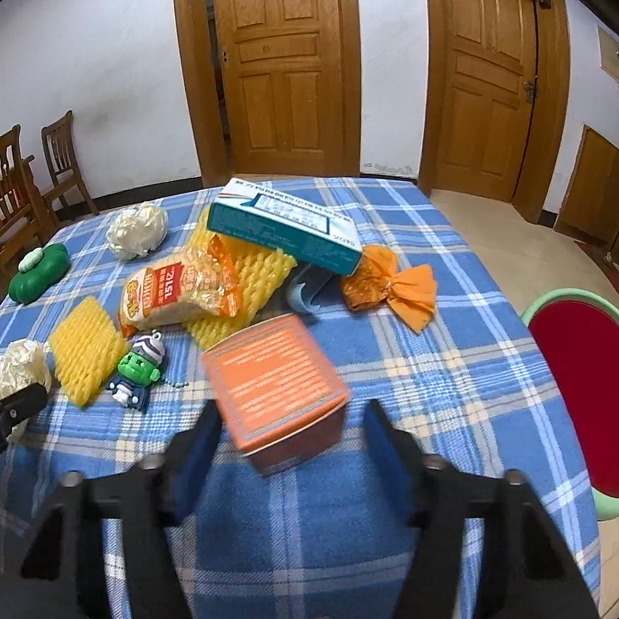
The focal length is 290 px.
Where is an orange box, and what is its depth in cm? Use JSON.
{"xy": [281, 394], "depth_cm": 10.5}
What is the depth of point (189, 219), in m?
0.298
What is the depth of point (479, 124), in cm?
123.2
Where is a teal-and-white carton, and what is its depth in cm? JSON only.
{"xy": [318, 235], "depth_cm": 15.2}
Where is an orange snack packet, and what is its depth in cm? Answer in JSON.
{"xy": [194, 282], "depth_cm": 15.5}
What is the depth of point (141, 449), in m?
0.132
